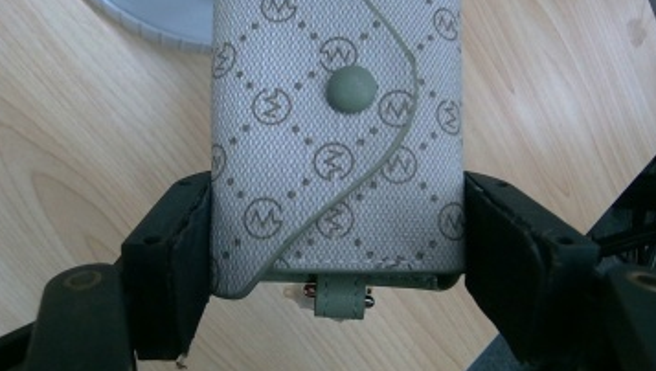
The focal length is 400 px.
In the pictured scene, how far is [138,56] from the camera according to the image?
0.198 metres

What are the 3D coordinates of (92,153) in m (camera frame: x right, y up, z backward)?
(-0.117, 0.016, -0.191)

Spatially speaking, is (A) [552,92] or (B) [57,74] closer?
(B) [57,74]

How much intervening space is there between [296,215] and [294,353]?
0.183 m

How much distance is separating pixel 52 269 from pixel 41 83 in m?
0.090

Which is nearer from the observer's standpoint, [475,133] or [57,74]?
[57,74]

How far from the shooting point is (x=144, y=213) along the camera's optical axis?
20.2 centimetres

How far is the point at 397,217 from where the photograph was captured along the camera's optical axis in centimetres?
8.4

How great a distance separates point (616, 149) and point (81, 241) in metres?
0.397

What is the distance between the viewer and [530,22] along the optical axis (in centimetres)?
30.3

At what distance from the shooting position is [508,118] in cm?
29.8

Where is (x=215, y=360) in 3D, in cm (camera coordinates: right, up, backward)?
(-6.2, -9.7, -22.0)

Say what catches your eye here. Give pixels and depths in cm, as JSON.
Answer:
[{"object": "grey patterned key pouch", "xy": [333, 127], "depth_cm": 8.3}]

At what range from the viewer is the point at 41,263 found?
18.4 centimetres

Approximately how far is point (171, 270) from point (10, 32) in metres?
0.186

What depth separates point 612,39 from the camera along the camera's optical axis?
339 mm

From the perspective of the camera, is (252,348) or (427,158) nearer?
(427,158)

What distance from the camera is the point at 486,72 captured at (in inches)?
11.37
